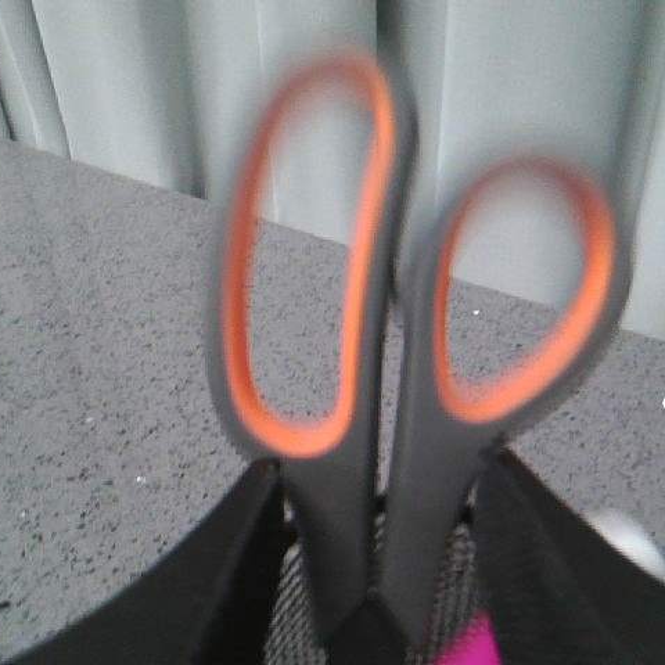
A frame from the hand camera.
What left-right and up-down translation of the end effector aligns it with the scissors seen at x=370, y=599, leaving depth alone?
0.003 m left, 0.013 m down.
